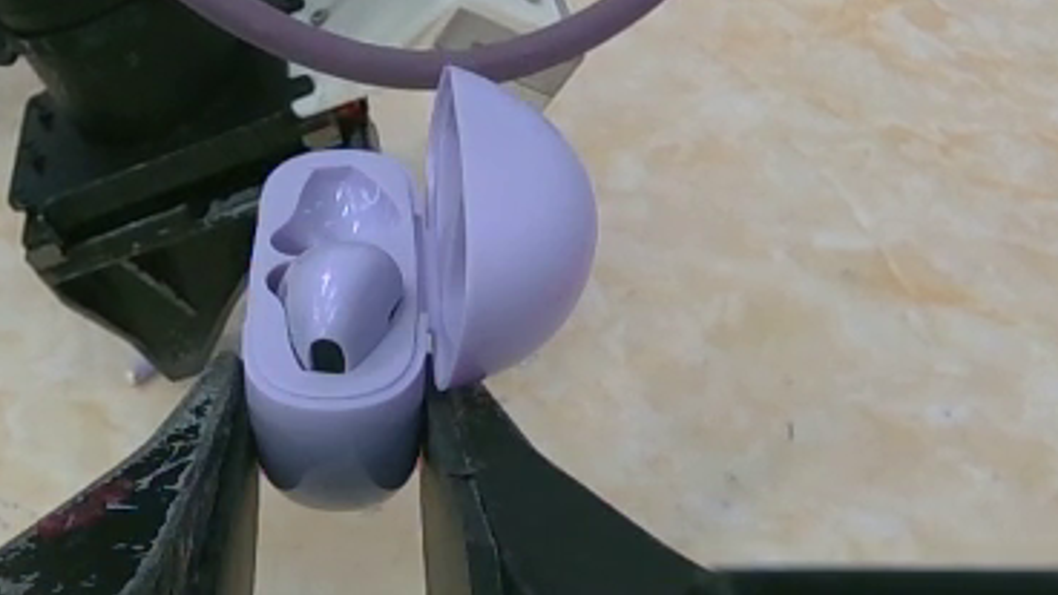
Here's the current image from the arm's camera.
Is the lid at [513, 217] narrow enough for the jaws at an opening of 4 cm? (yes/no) Yes
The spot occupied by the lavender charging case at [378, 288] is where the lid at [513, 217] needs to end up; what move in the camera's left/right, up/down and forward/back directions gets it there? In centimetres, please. left by 1.4, then down by 0.8, then forward by 0.8
